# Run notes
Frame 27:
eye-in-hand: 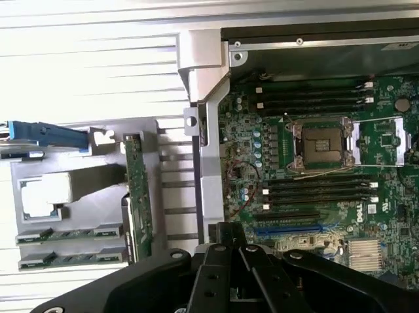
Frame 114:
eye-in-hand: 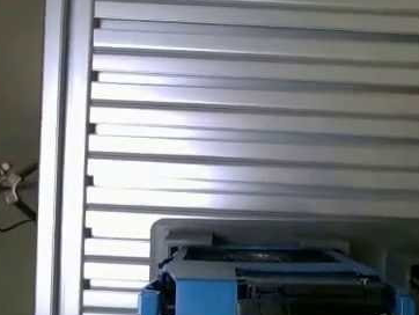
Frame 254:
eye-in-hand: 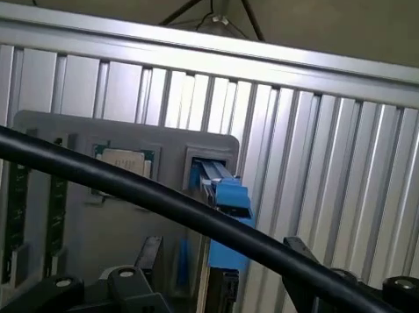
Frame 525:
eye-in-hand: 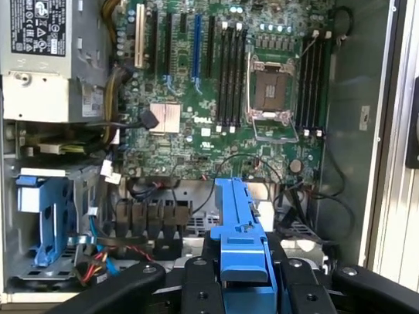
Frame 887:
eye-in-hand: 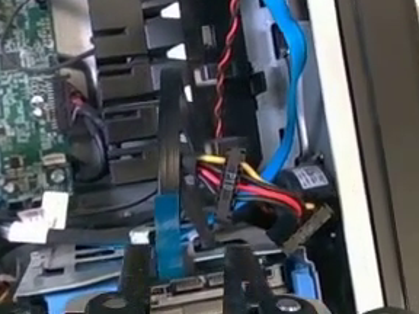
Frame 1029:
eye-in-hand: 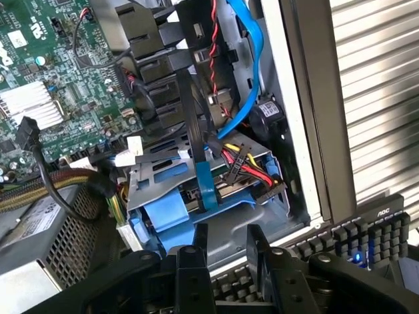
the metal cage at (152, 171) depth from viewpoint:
237 mm.
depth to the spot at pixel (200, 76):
217 mm.
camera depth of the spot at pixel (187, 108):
151 mm.
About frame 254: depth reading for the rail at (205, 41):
313 mm.
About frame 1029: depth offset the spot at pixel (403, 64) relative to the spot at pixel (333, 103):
207 mm.
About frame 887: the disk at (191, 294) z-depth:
226 mm.
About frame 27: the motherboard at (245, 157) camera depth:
361 mm.
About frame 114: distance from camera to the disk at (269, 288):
192 mm.
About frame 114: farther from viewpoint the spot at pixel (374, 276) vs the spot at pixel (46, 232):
The spot at pixel (46, 232).
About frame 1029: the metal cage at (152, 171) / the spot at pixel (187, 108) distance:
102 mm.
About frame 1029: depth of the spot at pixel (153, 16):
203 mm.
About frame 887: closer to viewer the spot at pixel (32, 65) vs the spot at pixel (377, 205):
The spot at pixel (377, 205).
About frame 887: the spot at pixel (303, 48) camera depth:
224 mm.
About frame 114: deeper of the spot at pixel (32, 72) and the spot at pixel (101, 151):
The spot at pixel (32, 72).
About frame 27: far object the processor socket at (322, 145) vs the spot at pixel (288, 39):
The processor socket at (322, 145).
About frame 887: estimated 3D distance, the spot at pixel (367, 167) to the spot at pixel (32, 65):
212 mm.
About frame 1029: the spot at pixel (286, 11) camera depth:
153 mm.
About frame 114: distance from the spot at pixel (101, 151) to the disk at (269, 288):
203 mm.
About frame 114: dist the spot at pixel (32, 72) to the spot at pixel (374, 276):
1229 mm.
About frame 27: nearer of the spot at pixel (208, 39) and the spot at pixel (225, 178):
The spot at pixel (208, 39).
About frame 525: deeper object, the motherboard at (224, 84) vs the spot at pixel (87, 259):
The motherboard at (224, 84).
